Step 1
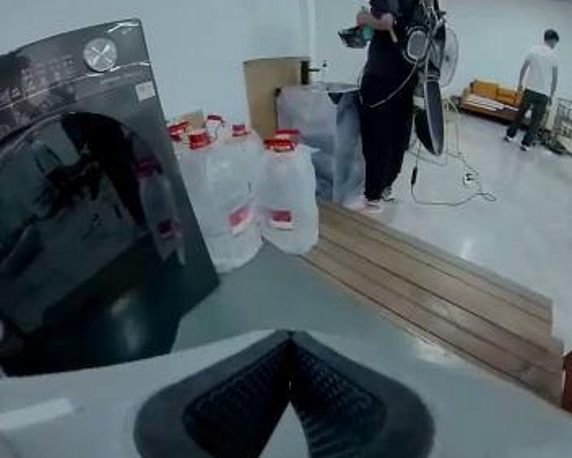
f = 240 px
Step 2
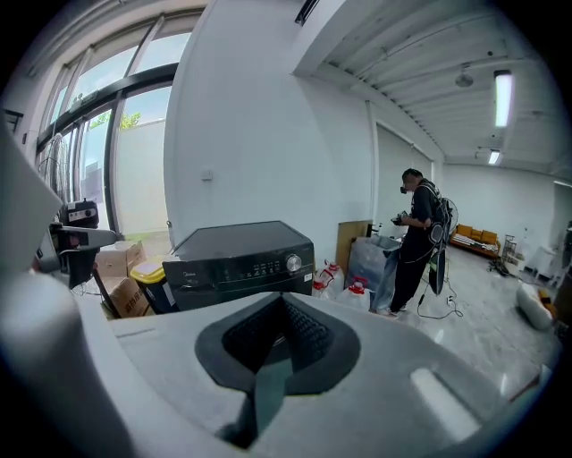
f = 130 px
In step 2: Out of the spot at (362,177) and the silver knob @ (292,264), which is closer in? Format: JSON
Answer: {"value": "silver knob @ (292,264)"}
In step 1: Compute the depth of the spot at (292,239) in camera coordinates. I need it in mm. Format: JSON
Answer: {"value_mm": 1048}
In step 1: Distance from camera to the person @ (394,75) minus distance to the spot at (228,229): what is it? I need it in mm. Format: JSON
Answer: {"value_mm": 211}
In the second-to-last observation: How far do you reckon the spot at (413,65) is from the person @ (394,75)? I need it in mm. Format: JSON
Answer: {"value_mm": 112}
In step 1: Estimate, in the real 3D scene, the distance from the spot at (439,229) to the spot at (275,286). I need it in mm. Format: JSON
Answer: {"value_mm": 1201}
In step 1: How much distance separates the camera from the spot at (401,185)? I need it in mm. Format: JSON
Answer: {"value_mm": 1894}
